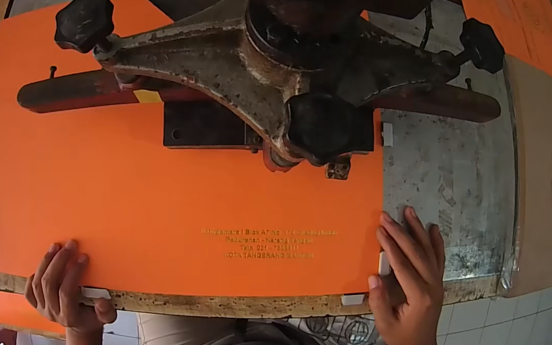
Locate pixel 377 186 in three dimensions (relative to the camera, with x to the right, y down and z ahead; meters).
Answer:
(0.113, 0.014, 0.337)

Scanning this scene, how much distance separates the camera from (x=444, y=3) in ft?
1.24

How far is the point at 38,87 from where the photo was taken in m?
0.22

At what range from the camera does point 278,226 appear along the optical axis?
12.63 inches

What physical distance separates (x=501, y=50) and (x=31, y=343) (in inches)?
70.44

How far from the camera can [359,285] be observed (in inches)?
12.88

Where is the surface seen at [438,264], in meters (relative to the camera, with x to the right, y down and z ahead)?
(0.194, 0.101, 0.322)

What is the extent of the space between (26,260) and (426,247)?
1.537 feet

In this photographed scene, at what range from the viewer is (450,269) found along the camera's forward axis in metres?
0.35

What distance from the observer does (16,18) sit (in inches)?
11.53

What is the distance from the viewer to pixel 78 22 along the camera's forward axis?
12.5 centimetres

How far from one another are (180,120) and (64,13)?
0.16 meters

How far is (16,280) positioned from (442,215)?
1.760 ft

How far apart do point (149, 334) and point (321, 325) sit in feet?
1.08

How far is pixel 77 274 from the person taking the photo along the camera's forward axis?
10.68 inches

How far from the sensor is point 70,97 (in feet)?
0.74

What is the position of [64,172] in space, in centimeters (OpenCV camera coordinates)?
(-22.8, -0.5, 28.8)
